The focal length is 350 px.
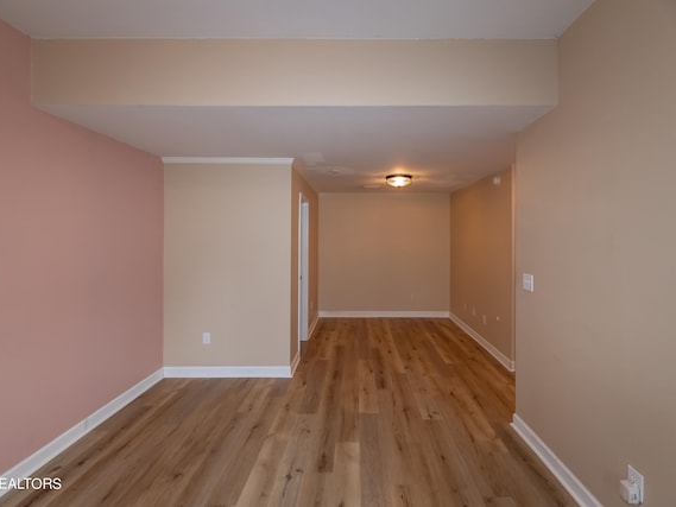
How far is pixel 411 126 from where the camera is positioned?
8.19 ft

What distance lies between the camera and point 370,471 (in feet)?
7.13

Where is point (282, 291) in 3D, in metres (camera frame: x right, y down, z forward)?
(-0.60, 0.41, 3.73)

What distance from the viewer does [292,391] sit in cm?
338

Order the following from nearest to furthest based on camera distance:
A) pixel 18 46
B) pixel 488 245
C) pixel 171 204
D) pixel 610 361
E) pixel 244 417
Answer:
pixel 610 361 → pixel 18 46 → pixel 244 417 → pixel 171 204 → pixel 488 245

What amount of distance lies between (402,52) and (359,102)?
15.8 inches

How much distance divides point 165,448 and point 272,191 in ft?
7.93

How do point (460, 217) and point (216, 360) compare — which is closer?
point (216, 360)

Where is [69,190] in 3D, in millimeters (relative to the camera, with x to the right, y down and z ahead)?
(-1900, -446, 2455)

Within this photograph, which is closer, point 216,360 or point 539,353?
point 539,353

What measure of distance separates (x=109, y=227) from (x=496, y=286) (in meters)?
4.25

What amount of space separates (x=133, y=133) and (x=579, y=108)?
3.06 m

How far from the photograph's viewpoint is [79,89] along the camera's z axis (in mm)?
2143

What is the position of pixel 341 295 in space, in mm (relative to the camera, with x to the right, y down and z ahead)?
(69, 796, 6688)

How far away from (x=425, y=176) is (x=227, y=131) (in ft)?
9.28

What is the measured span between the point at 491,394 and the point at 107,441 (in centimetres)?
321

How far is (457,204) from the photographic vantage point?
614 cm

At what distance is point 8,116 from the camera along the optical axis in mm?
1996

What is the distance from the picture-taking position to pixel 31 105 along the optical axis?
213 centimetres

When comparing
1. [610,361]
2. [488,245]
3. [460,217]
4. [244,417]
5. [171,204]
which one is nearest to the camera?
[610,361]

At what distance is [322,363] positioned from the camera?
4139 millimetres

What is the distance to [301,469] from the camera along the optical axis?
7.22ft
